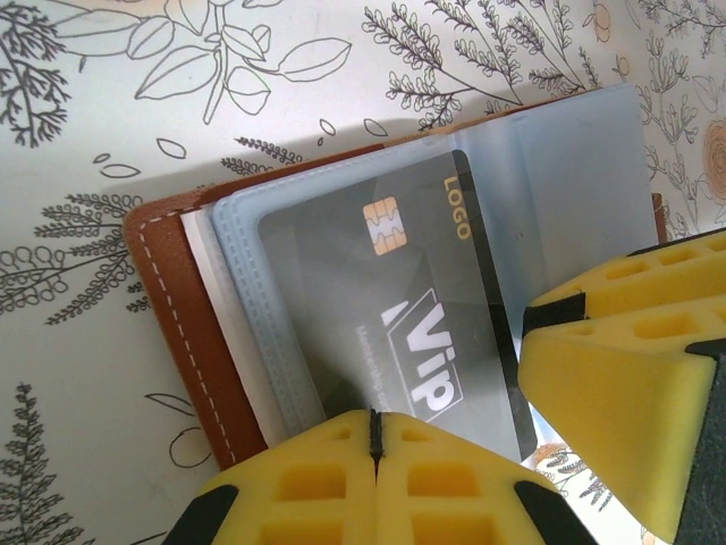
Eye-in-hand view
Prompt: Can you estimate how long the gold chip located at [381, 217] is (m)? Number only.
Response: 0.011

